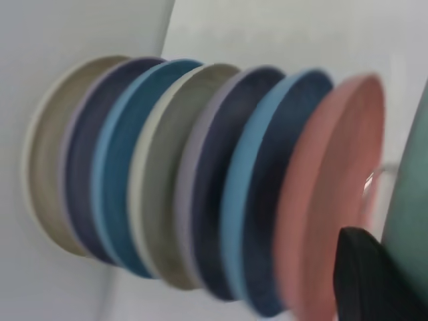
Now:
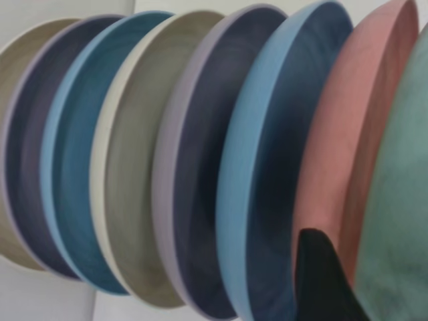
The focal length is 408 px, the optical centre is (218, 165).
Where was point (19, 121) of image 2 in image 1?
[81, 131]
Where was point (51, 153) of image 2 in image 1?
[106, 157]
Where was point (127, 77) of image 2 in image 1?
[166, 107]
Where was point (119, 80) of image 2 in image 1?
[160, 108]
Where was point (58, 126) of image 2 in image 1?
[112, 138]
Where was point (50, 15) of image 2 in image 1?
[100, 45]
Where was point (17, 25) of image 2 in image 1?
[74, 51]
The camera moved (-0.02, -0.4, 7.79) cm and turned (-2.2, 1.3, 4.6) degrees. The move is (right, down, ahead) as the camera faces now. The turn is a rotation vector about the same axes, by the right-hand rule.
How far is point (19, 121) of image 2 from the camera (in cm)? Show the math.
In image 1: (81, 131)
Lens distortion: small
With the camera's turn undone = (81, 131) rotated by (2.2, -1.3, -4.6) degrees = (67, 126)
Disparity in x = 67 - 19 = 48 px
Pixels from centre = 67 - 218 = -151 px
Depth = (focal length * move right - pixels from centre * move ahead) / disparity = (408 * (-0.02) - (-151) * 7.79) / 48 = (-8.16 - (-1176.29)) / 48 = 1168.13 / 48 = 24.3 cm
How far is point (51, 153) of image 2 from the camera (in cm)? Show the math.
In image 1: (106, 157)
Lens distortion: small
With the camera's turn undone = (106, 157) rotated by (2.2, -1.3, -4.6) degrees = (95, 151)
Disparity in x = 95 - 51 = 44 px
Pixels from centre = 95 - 218 = -123 px
Depth = (focal length * move right - pixels from centre * move ahead) / disparity = (408 * (-0.02) - (-123) * 7.79) / 44 = (-8.16 - (-958.17)) / 44 = 950.01 / 44 = 21.6 cm
